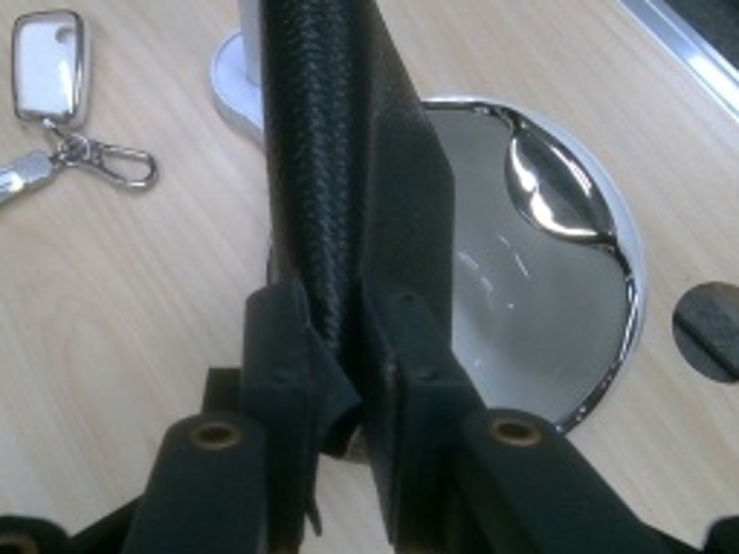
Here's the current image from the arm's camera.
the spot at [120, 346] farther than the wallet seen at [331, 131] by ... 164 millimetres.
the spot at [407, 308] camera distance ... 99 millimetres.
d(the spot at [639, 465], the wallet seen at [331, 131]) ... 245 millimetres.
the spot at [149, 204] camera distance ... 306 millimetres.
distance from the spot at [120, 346] to the spot at [407, 308] ... 223 millimetres.
